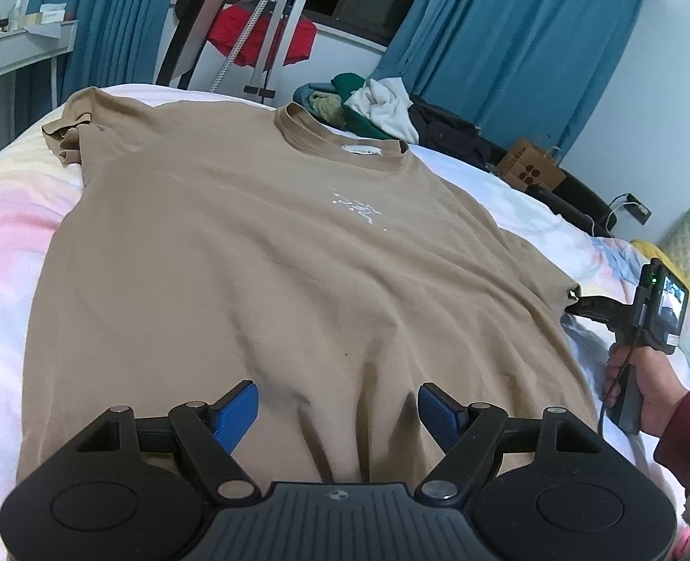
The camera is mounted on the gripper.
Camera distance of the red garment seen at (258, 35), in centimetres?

99.6 cm

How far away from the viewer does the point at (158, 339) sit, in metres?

0.160 m

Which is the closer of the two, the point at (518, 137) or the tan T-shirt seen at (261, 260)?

the tan T-shirt seen at (261, 260)

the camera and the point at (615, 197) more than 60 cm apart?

yes

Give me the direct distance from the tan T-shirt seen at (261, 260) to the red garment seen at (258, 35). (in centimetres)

119.9 cm

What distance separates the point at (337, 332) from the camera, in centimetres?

20.5 cm

